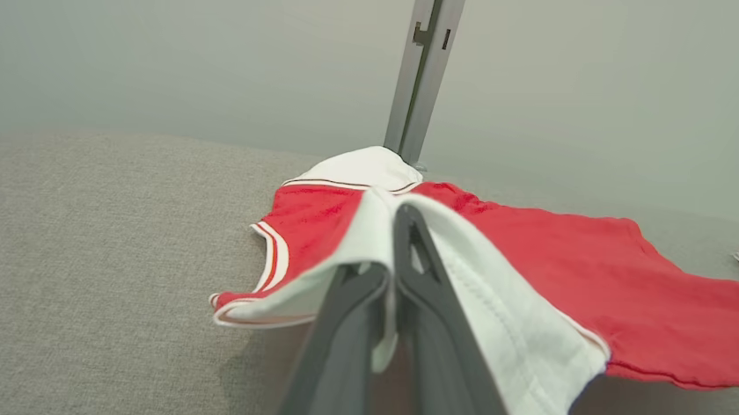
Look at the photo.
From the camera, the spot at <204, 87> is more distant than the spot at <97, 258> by 41.5 cm.
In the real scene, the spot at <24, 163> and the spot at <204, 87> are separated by 36.9 cm, point to point.
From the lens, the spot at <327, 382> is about 6.3 cm away.
